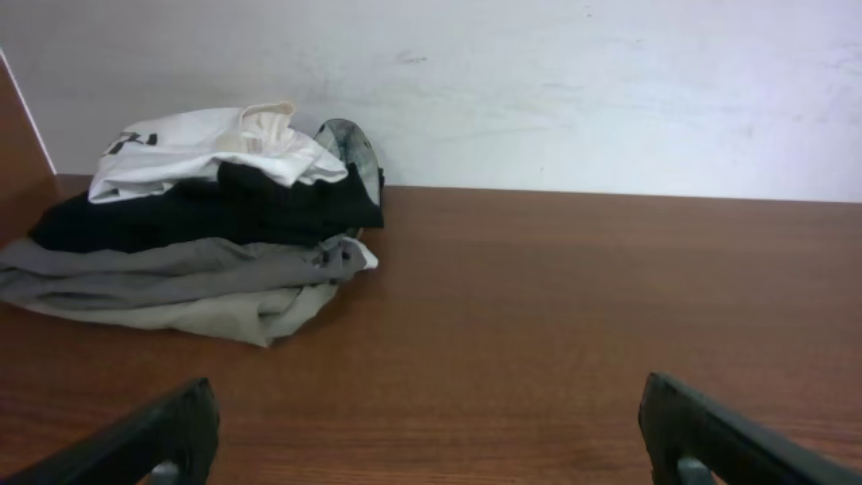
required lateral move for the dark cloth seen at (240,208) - Left
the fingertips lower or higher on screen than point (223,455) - Higher
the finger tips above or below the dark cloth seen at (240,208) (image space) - Below
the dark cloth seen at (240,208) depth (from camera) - 359 mm
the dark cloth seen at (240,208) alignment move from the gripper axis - Left: 158 mm, down: 60 mm
